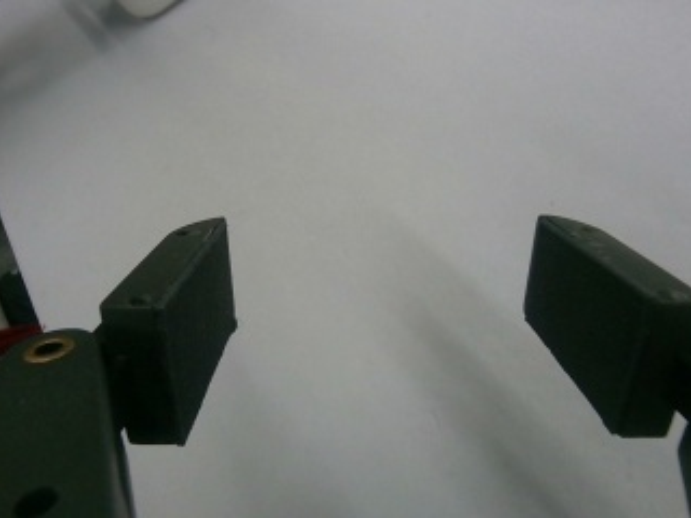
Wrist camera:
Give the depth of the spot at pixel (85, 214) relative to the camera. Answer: 24.9 centimetres.
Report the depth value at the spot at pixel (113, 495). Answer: 4.8 centimetres.
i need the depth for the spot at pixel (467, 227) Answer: 17.5 centimetres.
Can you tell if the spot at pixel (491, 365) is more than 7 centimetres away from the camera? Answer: Yep.
